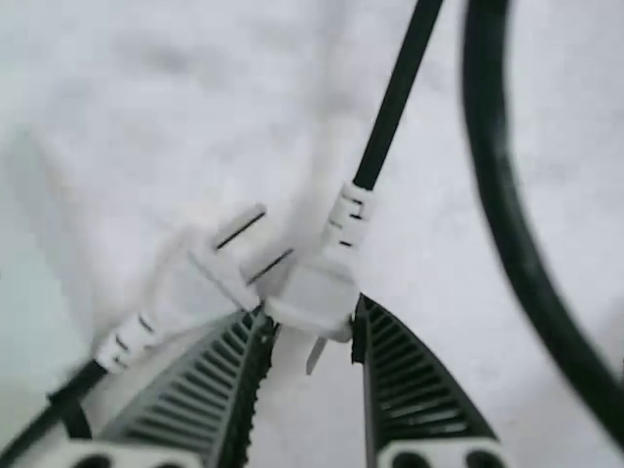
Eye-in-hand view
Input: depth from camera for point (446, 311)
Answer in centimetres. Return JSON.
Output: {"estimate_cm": 16.4}
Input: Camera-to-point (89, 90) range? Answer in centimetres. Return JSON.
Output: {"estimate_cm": 8.6}
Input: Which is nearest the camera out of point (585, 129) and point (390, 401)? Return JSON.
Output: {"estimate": "point (390, 401)"}
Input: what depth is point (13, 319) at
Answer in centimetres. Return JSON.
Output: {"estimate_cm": 10.5}
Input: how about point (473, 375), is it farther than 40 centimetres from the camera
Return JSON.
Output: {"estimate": false}
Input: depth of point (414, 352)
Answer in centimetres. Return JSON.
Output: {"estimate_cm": 10.2}
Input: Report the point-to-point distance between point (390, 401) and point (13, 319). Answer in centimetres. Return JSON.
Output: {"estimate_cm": 8.9}
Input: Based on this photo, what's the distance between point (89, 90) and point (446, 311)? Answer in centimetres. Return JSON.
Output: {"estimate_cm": 13.3}
